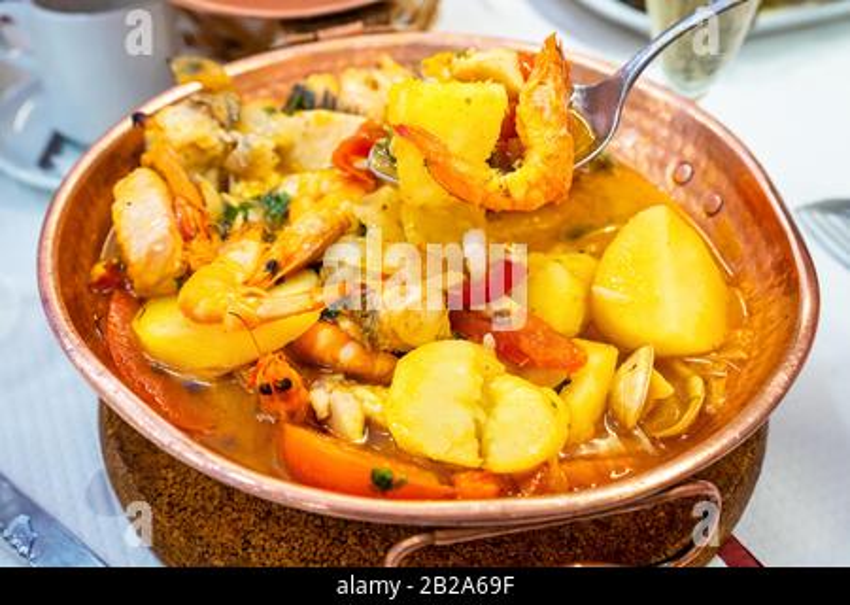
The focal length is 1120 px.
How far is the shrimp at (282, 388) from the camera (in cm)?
36.8
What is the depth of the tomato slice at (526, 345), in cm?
37.9
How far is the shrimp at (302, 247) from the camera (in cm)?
39.8
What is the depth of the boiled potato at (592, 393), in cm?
37.6
